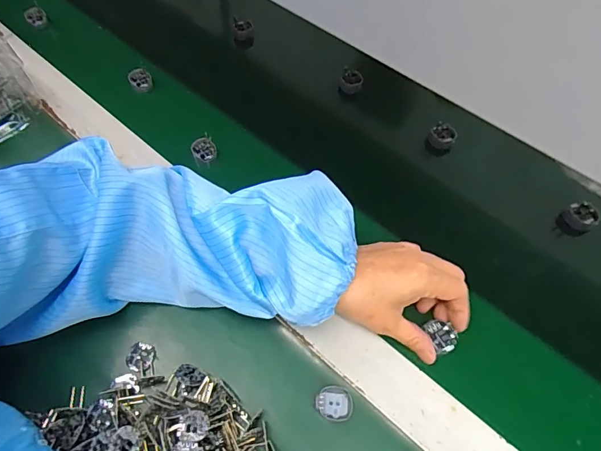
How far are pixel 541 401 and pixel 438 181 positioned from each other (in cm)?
48.7

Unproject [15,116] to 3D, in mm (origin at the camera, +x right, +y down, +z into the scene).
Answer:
(-325, -124, 459)

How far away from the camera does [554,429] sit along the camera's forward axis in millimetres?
394

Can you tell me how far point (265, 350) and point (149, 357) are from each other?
0.326 feet

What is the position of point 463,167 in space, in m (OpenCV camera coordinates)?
(0.290, -0.105, 0.792)

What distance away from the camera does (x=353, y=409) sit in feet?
1.111

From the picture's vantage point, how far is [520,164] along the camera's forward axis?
77.3cm

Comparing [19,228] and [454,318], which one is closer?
[19,228]

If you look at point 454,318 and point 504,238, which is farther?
point 504,238

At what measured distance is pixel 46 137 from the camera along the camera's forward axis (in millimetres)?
479

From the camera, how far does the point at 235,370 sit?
1.178ft

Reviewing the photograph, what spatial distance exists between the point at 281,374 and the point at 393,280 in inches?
4.81

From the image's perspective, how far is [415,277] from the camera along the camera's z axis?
0.336 metres

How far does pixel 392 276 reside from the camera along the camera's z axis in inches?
13.33

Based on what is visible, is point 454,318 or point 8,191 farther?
point 454,318

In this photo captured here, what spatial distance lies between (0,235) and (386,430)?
310 mm

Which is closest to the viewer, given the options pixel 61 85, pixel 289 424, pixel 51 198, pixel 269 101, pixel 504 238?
pixel 51 198

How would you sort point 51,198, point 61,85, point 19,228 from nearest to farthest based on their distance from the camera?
point 19,228
point 51,198
point 61,85

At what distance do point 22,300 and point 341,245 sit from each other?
0.241 m

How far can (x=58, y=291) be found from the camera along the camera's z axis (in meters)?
0.320

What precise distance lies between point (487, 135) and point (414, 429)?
1.846 ft

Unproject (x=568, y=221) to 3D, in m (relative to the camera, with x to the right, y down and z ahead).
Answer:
(0.271, -0.004, 0.455)

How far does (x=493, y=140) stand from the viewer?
0.748m
